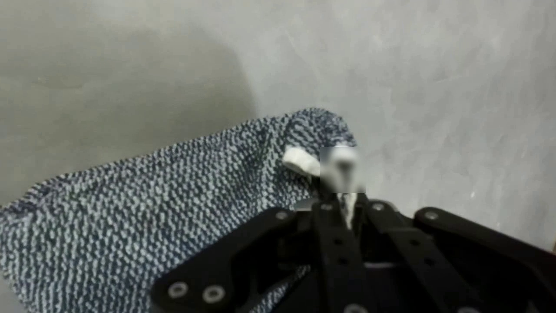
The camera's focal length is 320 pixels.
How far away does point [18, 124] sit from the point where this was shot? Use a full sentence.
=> The z-distance from the camera to point [18, 124] is 157 mm.
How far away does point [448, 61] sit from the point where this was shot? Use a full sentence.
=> The z-distance from the camera to point [448, 61] is 308 mm.
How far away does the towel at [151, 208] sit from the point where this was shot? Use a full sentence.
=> The z-distance from the camera to the towel at [151, 208] is 146 mm.
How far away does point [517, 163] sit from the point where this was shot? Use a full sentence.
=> The z-distance from the camera to point [517, 163] is 422 mm.
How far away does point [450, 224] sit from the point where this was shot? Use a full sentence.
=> The z-distance from the camera to point [450, 224] is 115 mm.
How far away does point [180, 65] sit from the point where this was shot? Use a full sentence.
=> The z-distance from the camera to point [180, 65] is 188 mm.
